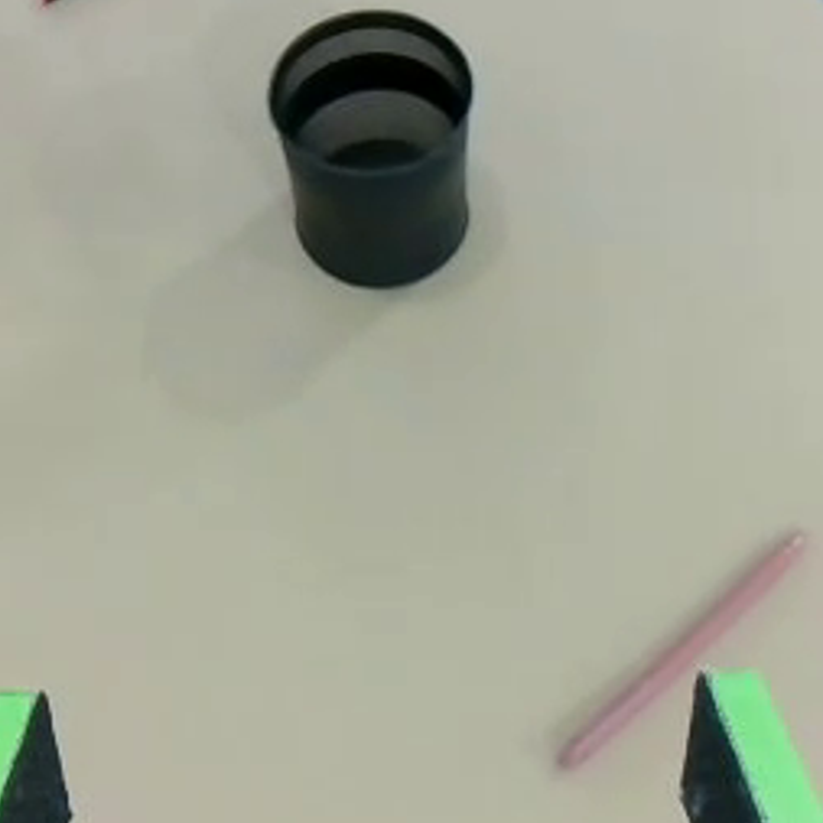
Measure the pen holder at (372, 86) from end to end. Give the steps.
Physical size ≈ 12.1 cm
Opposite edges: (370, 11), (370, 284)
Size in pixels = 284 − 11 = 273 px
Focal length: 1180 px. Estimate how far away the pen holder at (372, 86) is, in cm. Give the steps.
Distance = focal length × physical size ÷ size in pixels = 1180 × 12.1 ÷ 273 = 52.3 cm
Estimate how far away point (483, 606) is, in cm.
47.8
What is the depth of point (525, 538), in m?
0.487
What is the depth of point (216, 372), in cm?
52.7
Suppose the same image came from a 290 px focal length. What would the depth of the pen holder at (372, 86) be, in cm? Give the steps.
Distance = focal length × physical size ÷ size in pixels = 290 × 12.1 ÷ 273 = 12.9 cm
